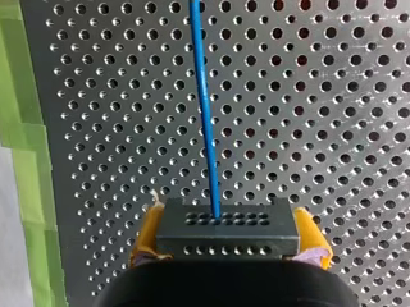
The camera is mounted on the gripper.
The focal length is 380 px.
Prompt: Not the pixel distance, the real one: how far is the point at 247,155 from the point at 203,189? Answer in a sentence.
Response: From the point at 247,155 to the point at 203,189 it is 54 mm.

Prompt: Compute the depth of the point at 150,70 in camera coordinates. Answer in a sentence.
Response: Seen from the camera, the point at 150,70 lies at a depth of 331 mm.

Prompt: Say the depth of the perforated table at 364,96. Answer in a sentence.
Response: The distance from the camera to the perforated table at 364,96 is 304 mm.

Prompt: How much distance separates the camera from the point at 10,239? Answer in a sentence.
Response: The range from the camera to the point at 10,239 is 432 mm.

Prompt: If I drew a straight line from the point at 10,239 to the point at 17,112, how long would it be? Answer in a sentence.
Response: Measured point to point, the point at 10,239 and the point at 17,112 are 151 mm apart.

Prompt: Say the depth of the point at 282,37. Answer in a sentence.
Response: The depth of the point at 282,37 is 299 mm.

